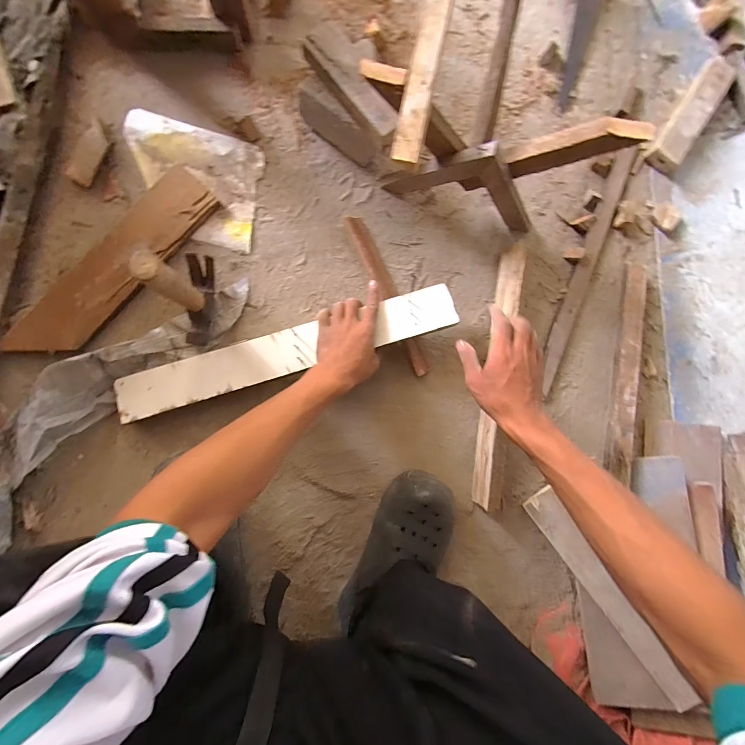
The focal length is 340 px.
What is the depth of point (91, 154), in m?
0.504
